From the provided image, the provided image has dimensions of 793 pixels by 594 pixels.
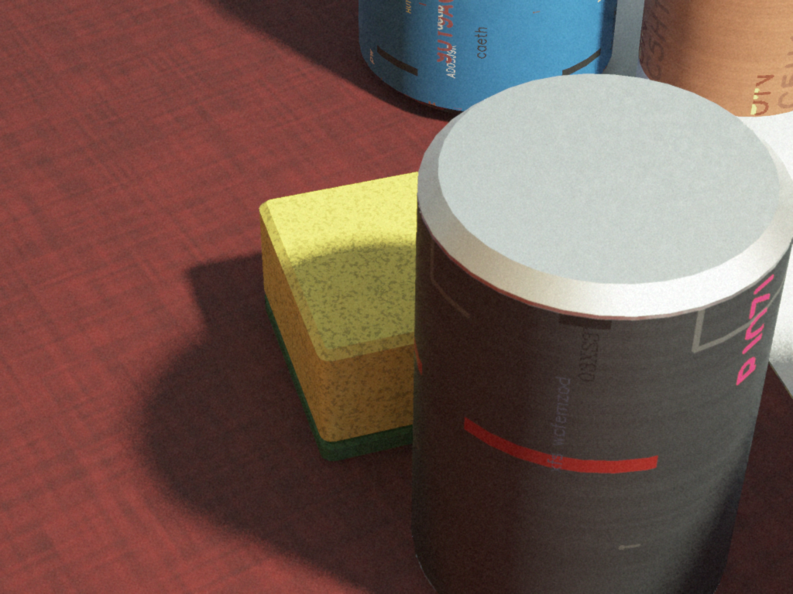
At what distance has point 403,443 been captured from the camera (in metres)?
0.432

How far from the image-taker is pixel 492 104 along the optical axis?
354mm

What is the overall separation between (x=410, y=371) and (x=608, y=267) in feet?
0.353

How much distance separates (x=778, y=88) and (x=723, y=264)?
201 mm

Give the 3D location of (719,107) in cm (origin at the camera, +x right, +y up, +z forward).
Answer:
(6.6, 3.8, 35.4)

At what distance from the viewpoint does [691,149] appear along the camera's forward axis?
0.343m

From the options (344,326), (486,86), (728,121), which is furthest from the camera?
(486,86)

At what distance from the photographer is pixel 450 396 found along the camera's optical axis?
0.349 meters

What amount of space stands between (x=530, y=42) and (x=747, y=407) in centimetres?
19.0

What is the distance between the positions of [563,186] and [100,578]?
0.149 meters

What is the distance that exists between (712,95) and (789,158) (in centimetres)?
3.3

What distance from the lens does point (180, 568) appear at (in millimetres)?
405

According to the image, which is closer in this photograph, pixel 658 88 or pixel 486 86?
pixel 658 88

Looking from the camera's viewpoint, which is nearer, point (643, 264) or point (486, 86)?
point (643, 264)

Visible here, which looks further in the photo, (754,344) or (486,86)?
(486,86)

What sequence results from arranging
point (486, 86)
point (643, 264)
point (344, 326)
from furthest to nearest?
point (486, 86), point (344, 326), point (643, 264)

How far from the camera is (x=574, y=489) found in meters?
0.345

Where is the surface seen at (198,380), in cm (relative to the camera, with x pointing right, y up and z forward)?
(-5.1, -2.2, 45.1)

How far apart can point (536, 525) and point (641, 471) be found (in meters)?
0.027

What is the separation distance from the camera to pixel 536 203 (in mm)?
331

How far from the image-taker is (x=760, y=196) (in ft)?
1.091

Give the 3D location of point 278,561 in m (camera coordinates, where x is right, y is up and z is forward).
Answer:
(-0.028, -0.062, 0.407)

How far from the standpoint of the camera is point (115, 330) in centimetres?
46.4
